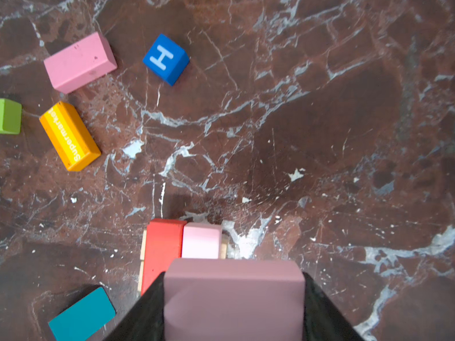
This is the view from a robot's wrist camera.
(1) Please tell me the depth of the orange Supermarket block at <70, 136> as seen from the camera.
Solution: 18.4 cm
(2) If you stretched a string from the pink block at <78, 65> straight to the blue cube at <166, 59>, how long would it be?
Solution: 8.7 cm
(3) Give an estimate of the distance between the red block at <164, 239> and the orange Supermarket block at <70, 136>.
Solution: 13.1 cm
(4) Along whichever side is longest, how long is the pink block at <78, 65>?
Solution: 6.4 cm
